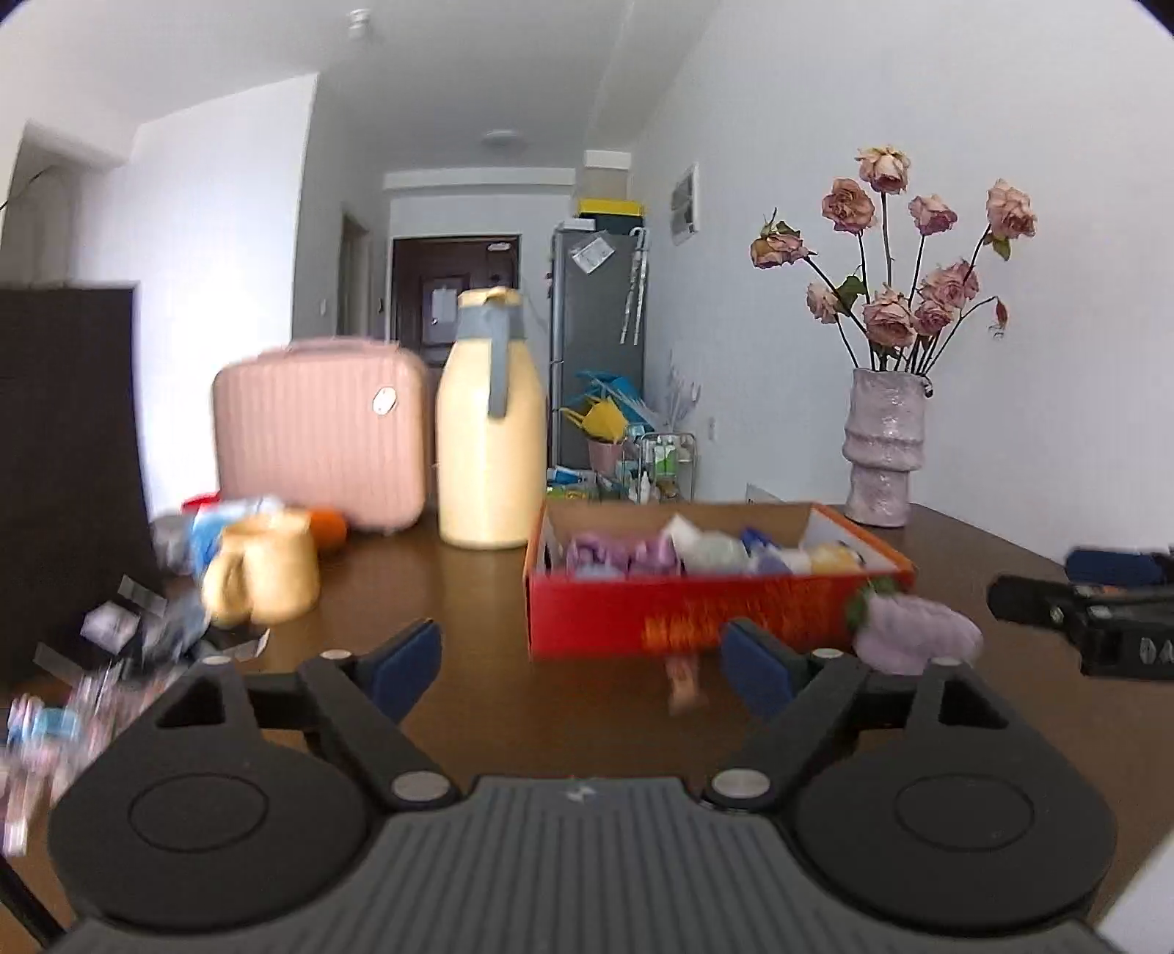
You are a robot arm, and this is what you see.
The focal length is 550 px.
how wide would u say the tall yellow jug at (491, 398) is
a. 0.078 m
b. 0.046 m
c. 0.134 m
c
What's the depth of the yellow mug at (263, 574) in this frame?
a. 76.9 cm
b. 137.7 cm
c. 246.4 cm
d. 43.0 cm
d
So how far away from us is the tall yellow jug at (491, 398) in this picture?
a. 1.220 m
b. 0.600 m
b
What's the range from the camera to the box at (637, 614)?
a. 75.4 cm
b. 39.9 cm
b
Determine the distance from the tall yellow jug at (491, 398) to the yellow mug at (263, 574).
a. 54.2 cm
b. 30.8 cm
b
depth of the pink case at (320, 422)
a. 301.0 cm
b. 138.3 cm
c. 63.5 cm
c
